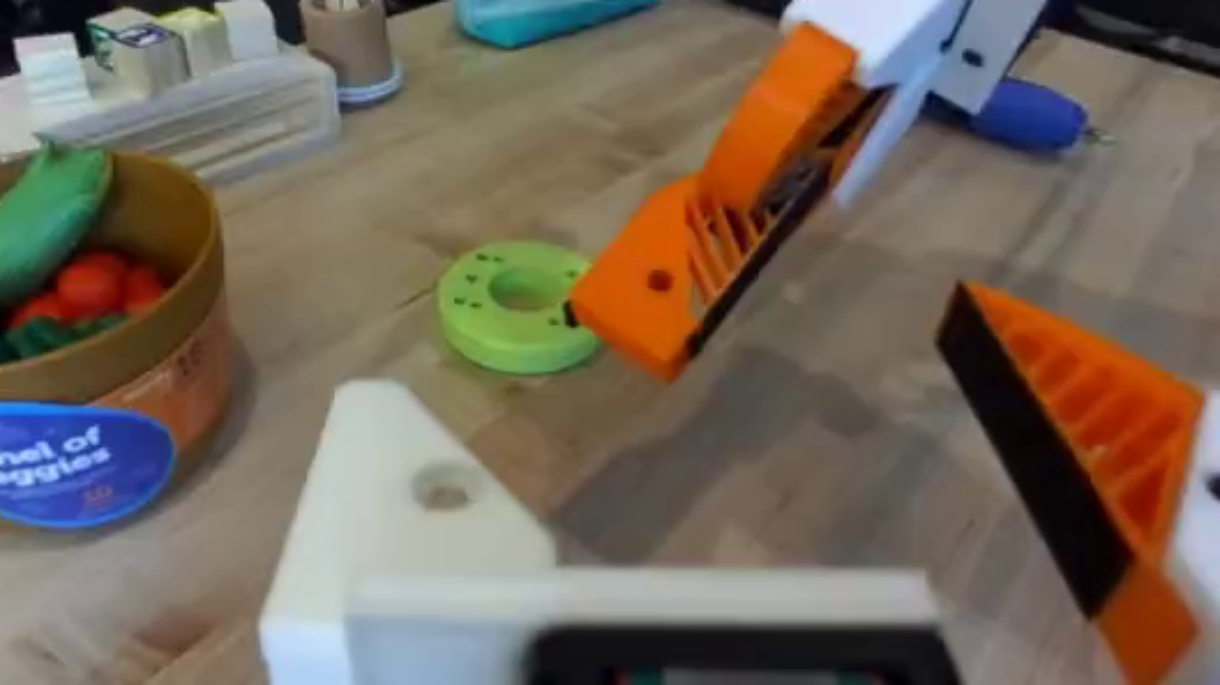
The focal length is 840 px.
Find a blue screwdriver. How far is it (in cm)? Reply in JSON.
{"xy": [1018, 116], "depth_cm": 61.4}
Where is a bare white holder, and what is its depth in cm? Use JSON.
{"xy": [423, 524], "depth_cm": 11.3}
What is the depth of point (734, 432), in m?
0.387
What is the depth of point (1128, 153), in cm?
63.9
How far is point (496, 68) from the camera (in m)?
0.689
